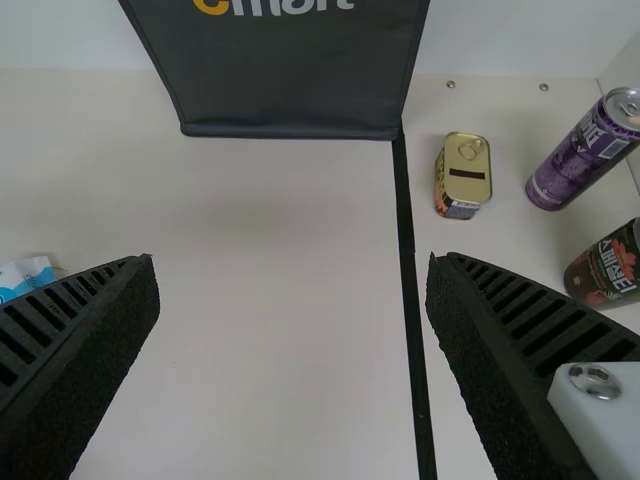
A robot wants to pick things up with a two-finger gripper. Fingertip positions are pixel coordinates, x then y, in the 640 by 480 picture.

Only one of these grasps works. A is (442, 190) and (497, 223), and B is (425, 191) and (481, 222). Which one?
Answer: B

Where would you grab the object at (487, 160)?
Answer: [[423, 173], [493, 186]]

